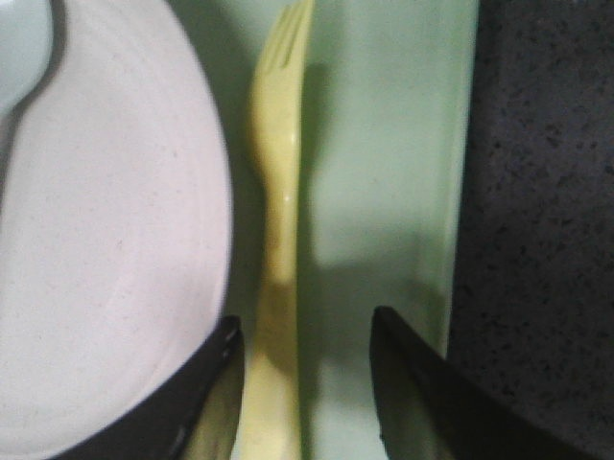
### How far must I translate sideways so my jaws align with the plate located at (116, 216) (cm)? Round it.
Left 6 cm

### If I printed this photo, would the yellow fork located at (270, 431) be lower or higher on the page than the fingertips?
Lower

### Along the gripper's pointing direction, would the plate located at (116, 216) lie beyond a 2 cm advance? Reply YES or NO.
YES

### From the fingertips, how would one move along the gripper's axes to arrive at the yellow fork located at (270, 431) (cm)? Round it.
Left 1 cm / down 4 cm / forward 1 cm

